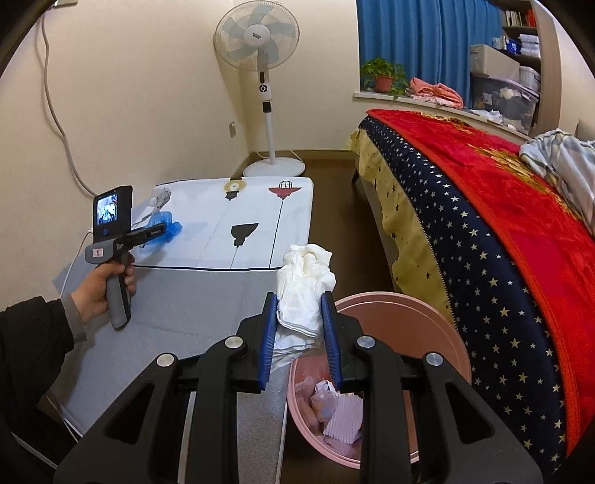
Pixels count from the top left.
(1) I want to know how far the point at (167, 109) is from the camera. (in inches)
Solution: 23.3 in
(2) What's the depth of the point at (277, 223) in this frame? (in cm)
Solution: 44.0 cm
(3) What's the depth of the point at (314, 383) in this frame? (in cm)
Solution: 35.9 cm
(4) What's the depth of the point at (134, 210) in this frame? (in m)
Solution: 0.519 m
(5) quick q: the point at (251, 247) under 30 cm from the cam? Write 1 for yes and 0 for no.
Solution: 0
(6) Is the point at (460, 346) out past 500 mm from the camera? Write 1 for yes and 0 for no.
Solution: 0
